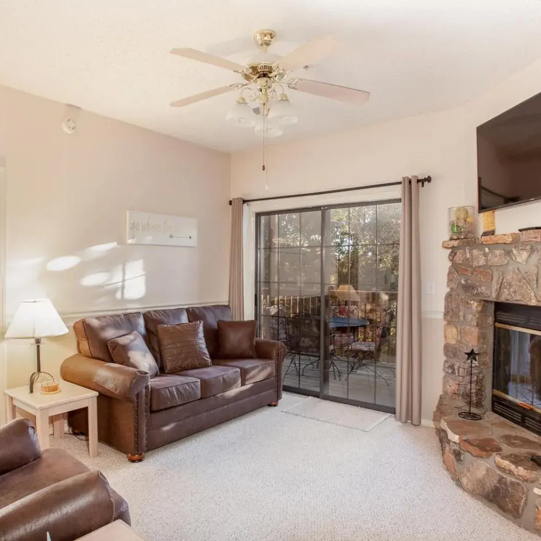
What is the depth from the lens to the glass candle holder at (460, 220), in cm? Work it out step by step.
Edge pixels: (461, 206), (461, 238)
Physical size across the view ≈ 26.6 cm
Size in the image = 238 - 206 = 32 px
Focal length ≈ 440 px
Distance from the camera = focal length × physical size / size in the image = 440 × 26.6 / 32 = 365.8 cm
